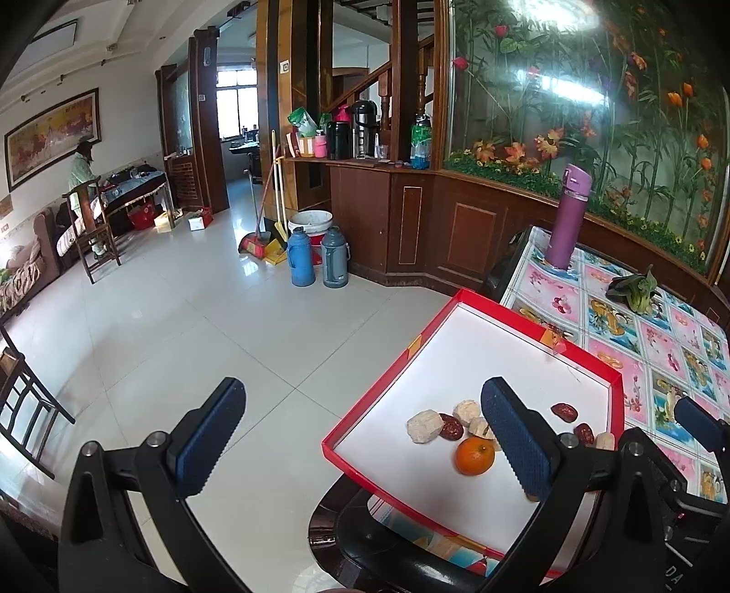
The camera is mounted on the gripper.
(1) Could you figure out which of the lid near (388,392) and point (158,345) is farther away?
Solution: point (158,345)
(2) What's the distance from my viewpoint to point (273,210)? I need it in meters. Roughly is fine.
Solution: around 2.01 meters
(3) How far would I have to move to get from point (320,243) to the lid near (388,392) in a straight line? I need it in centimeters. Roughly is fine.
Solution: around 147 centimeters
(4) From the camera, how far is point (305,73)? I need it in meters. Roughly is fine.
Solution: around 1.43 meters
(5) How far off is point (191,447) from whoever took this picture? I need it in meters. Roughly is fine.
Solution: around 0.06 meters
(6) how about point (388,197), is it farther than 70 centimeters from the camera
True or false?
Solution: true
